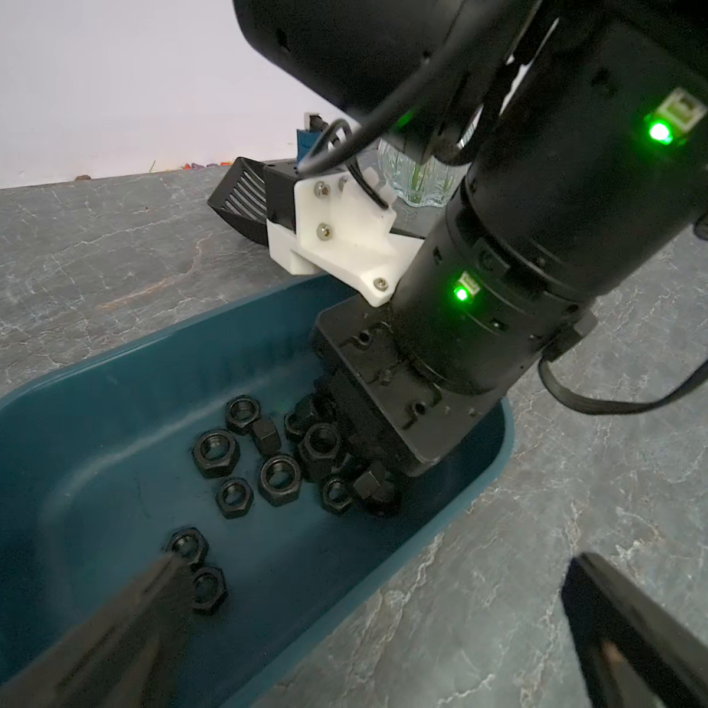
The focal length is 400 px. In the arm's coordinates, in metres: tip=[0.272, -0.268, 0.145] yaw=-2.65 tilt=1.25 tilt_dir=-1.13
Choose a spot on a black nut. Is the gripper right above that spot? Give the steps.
Black nut: pixel (210, 591)
Going straight down, the gripper lands at: (331, 667)
Error right in the image ≈ -0.061 m
Error up in the image ≈ 0.026 m
Image right, in the arm's axes = (cos(yaw), sin(yaw)) = (cos(-2.65), sin(-2.65)) = (-0.882, -0.472)
Image up, in the arm's axes = (-sin(yaw), cos(yaw)) = (0.472, -0.882)
Move = error right × image right + error up × image up = -0.061 × (-0.882, -0.472) + 0.026 × (0.472, -0.882) = (0.066, 0.006) m
Target = tip + move = (0.272, -0.268) + (0.066, 0.006) = (0.338, -0.262) m
Length of the move = √(0.066² + 0.006²) = 0.066 m
Lined up (within 0.02 m)? 0.066 ≥ 0.02, so no
